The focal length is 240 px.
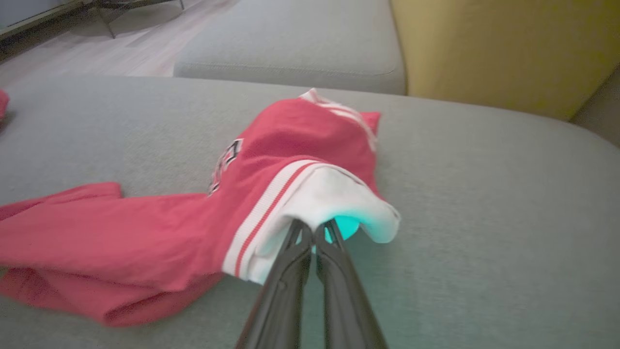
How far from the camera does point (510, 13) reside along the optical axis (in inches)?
13.09

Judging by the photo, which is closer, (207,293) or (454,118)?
(207,293)

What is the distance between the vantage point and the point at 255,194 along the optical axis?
0.128 m

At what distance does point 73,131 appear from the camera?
29.9 cm

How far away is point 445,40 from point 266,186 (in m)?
0.463

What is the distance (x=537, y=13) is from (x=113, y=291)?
1.933 feet

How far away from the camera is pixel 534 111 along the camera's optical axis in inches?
16.96

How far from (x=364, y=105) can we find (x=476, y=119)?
15.5 centimetres

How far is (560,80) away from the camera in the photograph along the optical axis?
0.382 m

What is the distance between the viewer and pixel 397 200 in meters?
0.224

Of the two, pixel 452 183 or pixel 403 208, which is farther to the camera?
pixel 452 183

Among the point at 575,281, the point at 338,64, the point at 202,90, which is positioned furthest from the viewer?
the point at 338,64

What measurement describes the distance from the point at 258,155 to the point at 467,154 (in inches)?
9.62

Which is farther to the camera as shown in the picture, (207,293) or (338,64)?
(338,64)

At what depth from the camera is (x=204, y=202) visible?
18.9cm

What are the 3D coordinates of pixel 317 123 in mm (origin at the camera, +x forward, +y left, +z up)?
(168, -5, 50)

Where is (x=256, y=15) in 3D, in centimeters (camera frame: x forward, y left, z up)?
(64.2, 14.7, 48.9)

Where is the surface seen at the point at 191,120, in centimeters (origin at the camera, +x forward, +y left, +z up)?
(30.6, 15.4, 9.5)

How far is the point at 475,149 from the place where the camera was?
278 mm

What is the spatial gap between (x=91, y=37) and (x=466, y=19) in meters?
2.385

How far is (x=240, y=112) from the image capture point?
1.039 feet

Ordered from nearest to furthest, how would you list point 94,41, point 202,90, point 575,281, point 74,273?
1. point 74,273
2. point 575,281
3. point 202,90
4. point 94,41

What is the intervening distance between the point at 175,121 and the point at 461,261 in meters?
0.350
